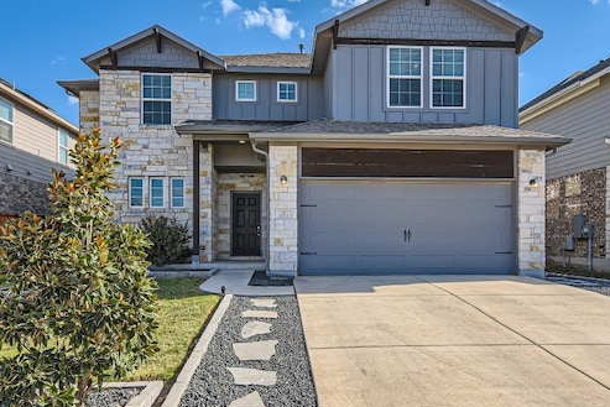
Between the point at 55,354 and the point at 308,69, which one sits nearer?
the point at 55,354

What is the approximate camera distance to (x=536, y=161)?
9.63 m

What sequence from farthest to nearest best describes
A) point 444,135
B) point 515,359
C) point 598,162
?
point 598,162 > point 444,135 > point 515,359

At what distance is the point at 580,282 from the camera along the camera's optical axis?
29.1ft

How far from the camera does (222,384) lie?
3.60 metres

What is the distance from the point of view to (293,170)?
9299 mm

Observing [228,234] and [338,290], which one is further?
[228,234]

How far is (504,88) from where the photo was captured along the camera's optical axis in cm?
1101

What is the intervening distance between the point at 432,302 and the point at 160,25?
10438 millimetres

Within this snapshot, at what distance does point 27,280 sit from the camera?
281cm

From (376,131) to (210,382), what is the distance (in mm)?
7050

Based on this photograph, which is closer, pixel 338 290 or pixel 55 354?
pixel 55 354

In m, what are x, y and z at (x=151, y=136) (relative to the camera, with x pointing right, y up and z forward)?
(-4.44, 1.92, 12.06)

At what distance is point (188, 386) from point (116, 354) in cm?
84

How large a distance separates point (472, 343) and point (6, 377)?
174 inches

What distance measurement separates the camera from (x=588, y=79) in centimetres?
1232

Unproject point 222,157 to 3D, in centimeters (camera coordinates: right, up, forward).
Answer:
(-253, 138, 1267)

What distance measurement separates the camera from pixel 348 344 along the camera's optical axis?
468cm

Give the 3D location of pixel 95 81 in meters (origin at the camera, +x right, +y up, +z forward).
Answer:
(-6.30, 3.67, 12.64)

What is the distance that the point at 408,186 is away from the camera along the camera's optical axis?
9.63m

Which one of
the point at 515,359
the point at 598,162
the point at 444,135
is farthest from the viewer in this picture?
the point at 598,162

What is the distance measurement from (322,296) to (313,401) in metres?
3.83

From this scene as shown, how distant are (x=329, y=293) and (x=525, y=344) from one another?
3.39m
